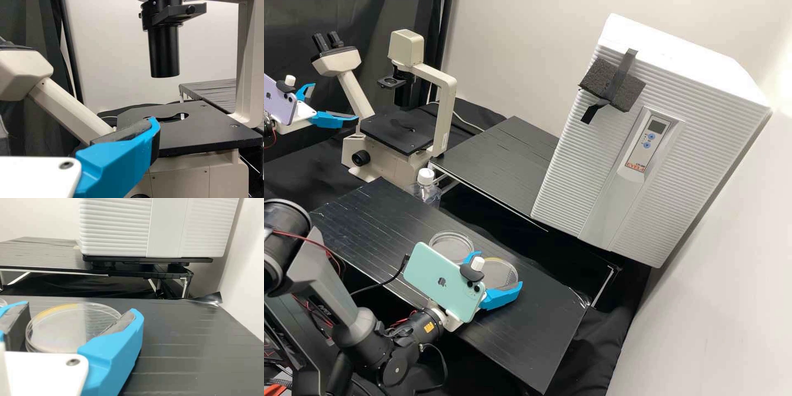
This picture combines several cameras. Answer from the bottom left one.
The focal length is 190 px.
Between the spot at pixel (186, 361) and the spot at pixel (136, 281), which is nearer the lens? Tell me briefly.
The spot at pixel (186, 361), I think.
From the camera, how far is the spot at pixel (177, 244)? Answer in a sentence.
I'd estimate 38.5cm.
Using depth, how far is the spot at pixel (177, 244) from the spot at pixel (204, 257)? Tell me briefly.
~10.3cm
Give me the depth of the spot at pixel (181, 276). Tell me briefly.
43.5cm or so.
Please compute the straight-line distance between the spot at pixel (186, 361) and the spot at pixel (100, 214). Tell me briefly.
Approximately 27.9cm.
